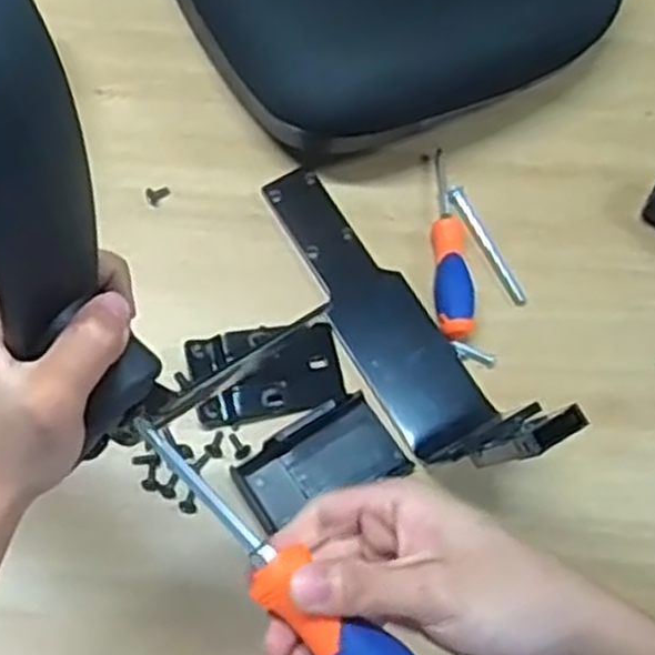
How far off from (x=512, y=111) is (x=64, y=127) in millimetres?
644

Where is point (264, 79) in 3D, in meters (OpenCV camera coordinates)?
(-0.055, -0.211, 0.753)

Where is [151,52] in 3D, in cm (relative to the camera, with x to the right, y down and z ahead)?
(-17.0, -26.4, 84.3)

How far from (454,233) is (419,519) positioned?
461 millimetres

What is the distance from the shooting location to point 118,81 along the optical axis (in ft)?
2.70

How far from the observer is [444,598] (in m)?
0.33

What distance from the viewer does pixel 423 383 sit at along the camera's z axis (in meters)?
0.73

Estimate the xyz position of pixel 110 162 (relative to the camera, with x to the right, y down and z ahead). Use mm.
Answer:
(-194, -146, 773)

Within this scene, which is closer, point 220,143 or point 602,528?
point 602,528

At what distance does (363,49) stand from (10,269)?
1.914 ft

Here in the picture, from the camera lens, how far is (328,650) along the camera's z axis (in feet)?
1.12

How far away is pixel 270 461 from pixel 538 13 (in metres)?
0.50

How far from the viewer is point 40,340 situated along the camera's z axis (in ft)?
1.03

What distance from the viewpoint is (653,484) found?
2.414ft

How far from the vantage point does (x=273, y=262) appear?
0.77 meters

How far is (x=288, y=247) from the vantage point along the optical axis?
0.78 metres

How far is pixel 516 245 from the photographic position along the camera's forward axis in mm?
799

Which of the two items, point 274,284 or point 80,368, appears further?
point 274,284

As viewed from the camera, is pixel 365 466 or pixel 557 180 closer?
pixel 365 466

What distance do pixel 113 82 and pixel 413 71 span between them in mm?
279

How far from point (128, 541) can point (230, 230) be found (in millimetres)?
286

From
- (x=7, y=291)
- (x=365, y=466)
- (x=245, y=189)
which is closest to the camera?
(x=7, y=291)

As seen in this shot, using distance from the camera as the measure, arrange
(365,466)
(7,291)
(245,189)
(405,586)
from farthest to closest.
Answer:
1. (245,189)
2. (365,466)
3. (405,586)
4. (7,291)
